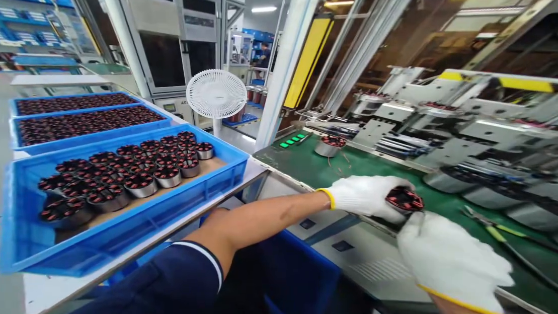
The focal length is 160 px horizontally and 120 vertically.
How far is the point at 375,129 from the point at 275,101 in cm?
29.3

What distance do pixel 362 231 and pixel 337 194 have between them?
507 mm

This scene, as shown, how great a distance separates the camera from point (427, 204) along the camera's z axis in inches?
19.35

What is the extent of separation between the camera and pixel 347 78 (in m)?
1.002

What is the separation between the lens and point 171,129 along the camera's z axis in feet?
1.692

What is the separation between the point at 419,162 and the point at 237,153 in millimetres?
483

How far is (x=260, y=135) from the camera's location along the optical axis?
0.631 m

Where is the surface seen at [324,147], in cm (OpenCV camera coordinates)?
(11.9, -3.9, 48.2)

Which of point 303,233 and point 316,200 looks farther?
point 303,233

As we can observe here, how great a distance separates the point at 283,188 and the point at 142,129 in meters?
0.814

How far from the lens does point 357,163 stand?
57.3 centimetres

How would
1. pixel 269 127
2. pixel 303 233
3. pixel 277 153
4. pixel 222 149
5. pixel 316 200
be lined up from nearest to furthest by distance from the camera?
pixel 316 200 → pixel 277 153 → pixel 222 149 → pixel 269 127 → pixel 303 233

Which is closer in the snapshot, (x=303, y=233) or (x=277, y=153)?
(x=277, y=153)

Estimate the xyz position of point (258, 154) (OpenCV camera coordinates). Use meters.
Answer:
(-0.058, -0.009, 0.425)

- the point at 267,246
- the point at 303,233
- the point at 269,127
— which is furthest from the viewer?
the point at 267,246

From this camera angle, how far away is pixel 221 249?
0.742 feet

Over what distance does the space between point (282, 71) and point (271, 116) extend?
17.0 centimetres

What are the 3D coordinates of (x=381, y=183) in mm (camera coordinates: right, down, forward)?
(173, 59, 329)

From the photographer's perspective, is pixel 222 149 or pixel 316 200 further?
pixel 222 149

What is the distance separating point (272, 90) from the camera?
19.29 inches

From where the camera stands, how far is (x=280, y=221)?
0.273m

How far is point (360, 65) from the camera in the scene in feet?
3.131

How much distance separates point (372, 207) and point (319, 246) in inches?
29.96
